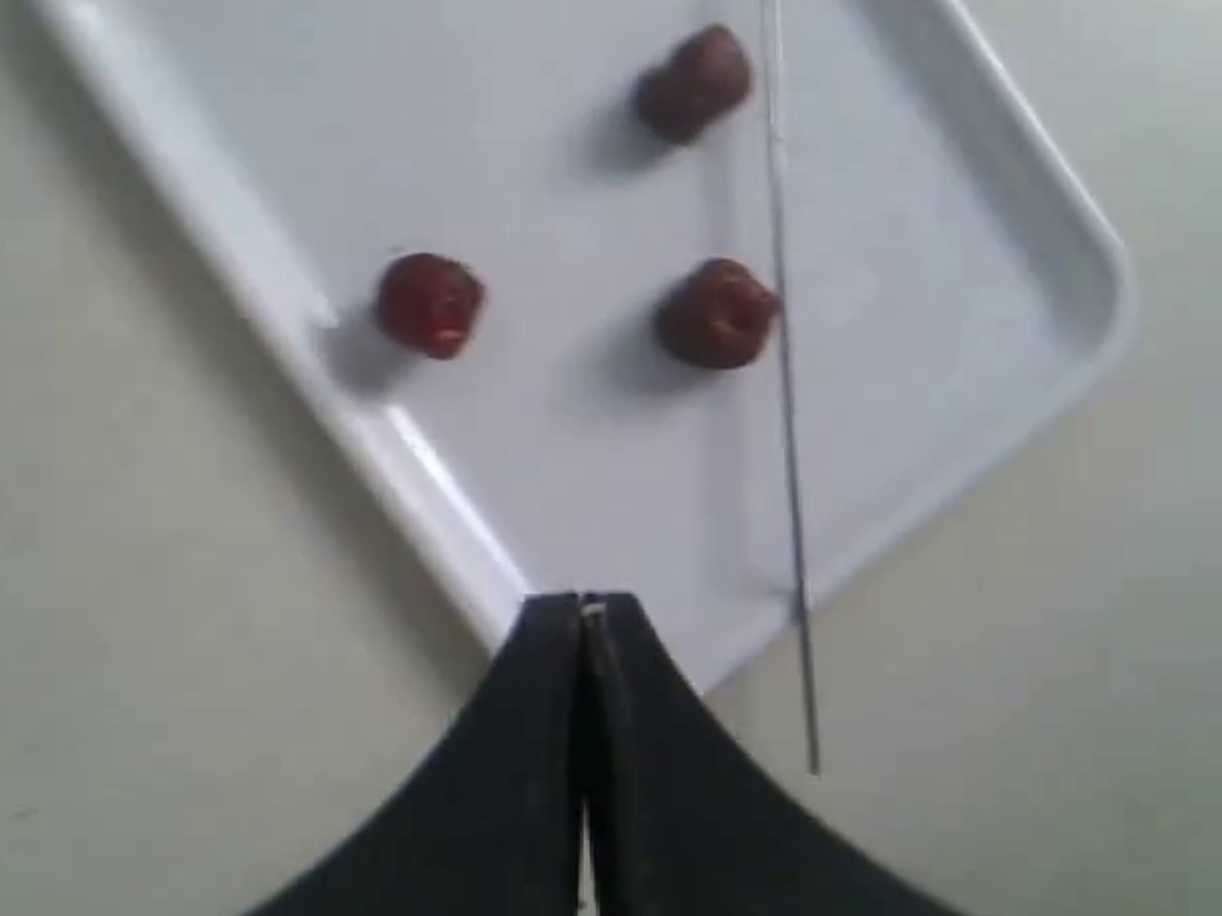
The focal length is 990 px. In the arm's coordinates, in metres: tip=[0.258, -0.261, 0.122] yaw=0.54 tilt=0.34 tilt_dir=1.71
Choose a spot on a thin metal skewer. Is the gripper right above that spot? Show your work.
Thin metal skewer: at (773, 7)
Spot straight below the gripper: (503, 501)
Gap right in the picture: about 0.071 m
Gap up in the picture: about 0.129 m
Picture right, in the arm's axes = (cos(yaw), sin(yaw)) = (cos(0.54), sin(0.54)) = (0.858, 0.514)
Picture up, in the arm's axes = (-sin(yaw), cos(yaw)) = (-0.514, 0.858)
Move = gap right * picture right + gap up * picture up = 0.071 * (0.858, 0.514) + 0.129 * (-0.514, 0.858) = (-0.005, 0.147) m
Target = tip + move = (0.258, -0.261) + (-0.005, 0.147) = (0.253, -0.114) m
Length of the move = sqrt((-0.005)^2 + 0.147^2) = 0.147 m
Lined up (within 0.02 m)? 0.147 >= 0.02, so no
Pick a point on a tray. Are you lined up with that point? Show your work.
Tray: at (337, 118)
Spot straight below the gripper: (503, 501)
Gap right in the picture: about -0.041 m
Gap up in the picture: about 0.096 m
Picture right, in the arm's axes = (cos(yaw), sin(yaw)) = (cos(0.54), sin(0.54)) = (0.858, 0.514)
Picture up, in the arm's axes = (-sin(yaw), cos(yaw)) = (-0.514, 0.858)
Move = gap right * picture right + gap up * picture up = -0.041 * (0.858, 0.514) + 0.096 * (-0.514, 0.858) = (-0.085, 0.061) m
Target = tip + move = (0.258, -0.261) + (-0.085, 0.061) = (0.173, -0.200) m
Length of the move = sqrt((-0.085)^2 + 0.061^2) = 0.105 m
Lined up (within 0.02 m)? 0.105 >= 0.02, so no
